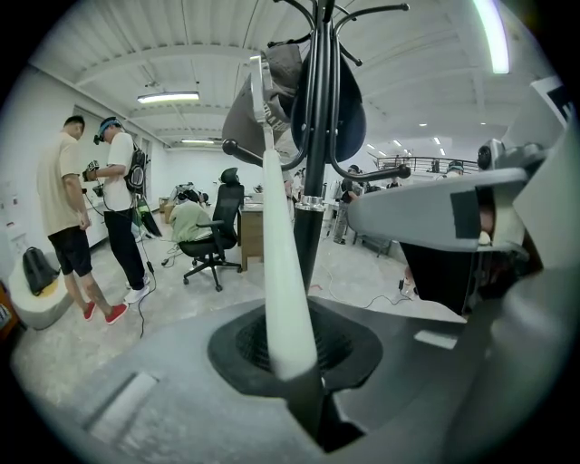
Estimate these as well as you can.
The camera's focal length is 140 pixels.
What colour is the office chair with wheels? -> Black.
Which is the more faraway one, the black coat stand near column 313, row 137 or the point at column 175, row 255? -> point at column 175, row 255
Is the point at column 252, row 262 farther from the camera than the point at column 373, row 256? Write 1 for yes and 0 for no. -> 0
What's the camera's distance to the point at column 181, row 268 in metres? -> 1.45
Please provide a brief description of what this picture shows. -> A wide-angle view of a bright indoor workspace shows a stand with hooks in the centre, two people standing on the left, an office chair behind them, and parts of a device in the foreground.
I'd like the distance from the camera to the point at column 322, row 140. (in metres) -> 0.19
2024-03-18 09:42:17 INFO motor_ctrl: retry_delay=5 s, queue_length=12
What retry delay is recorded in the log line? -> The recorded retry delay is 5 s.
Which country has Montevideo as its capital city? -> Uruguay.
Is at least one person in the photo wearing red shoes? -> Yes, one person is.
